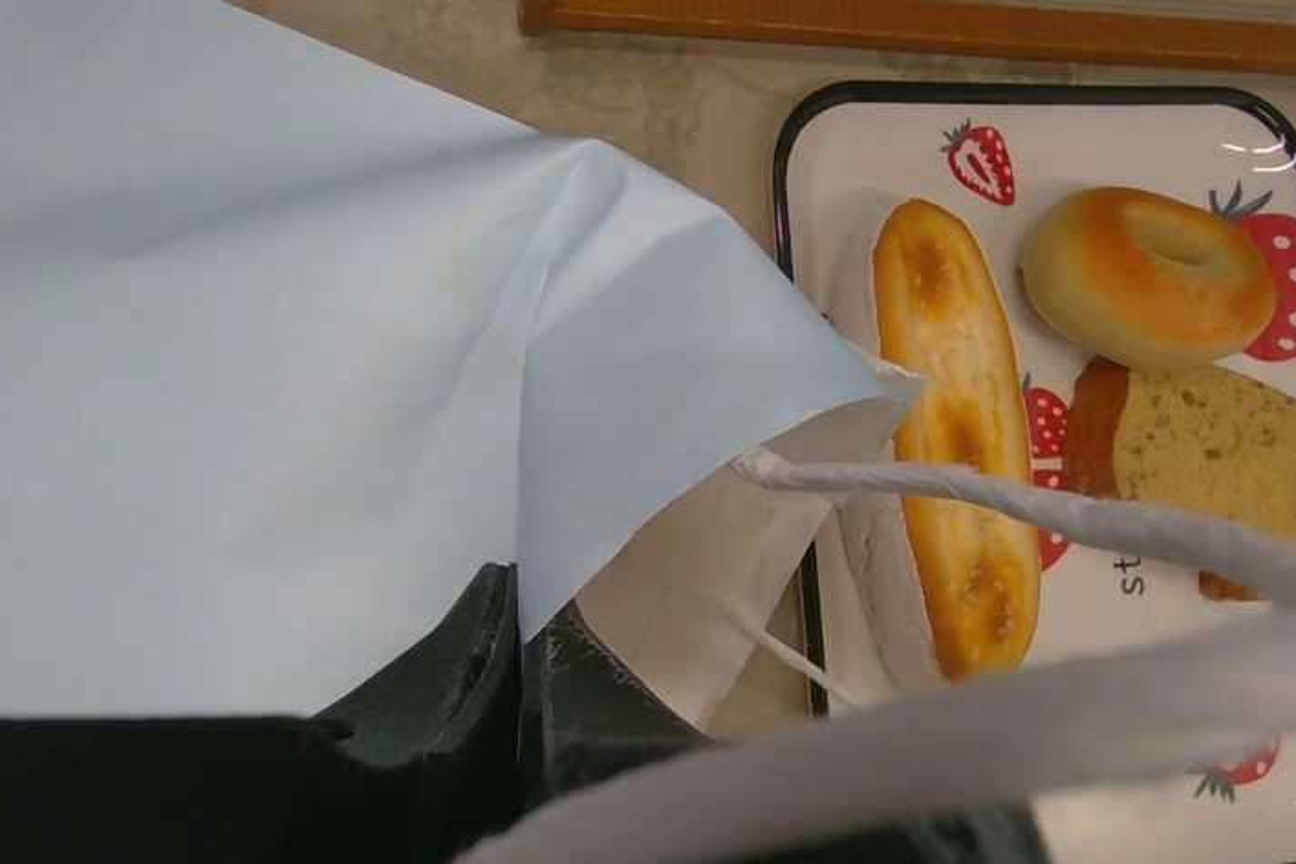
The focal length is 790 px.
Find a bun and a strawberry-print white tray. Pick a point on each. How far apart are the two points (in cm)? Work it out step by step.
Bun: at (1144, 273), depth ≈ 30.9 cm
Strawberry-print white tray: at (989, 151), depth ≈ 36.0 cm
Offset across the image ≈ 7.6 cm
Depth offset = 36.0 - 30.9 = 5.1 cm
Distance = √(offset across the image² + depth offset²) = √(7.6² + 5.1²) = 9.2 cm
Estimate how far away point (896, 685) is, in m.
0.34
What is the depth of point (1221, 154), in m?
0.37
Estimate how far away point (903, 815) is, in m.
0.03
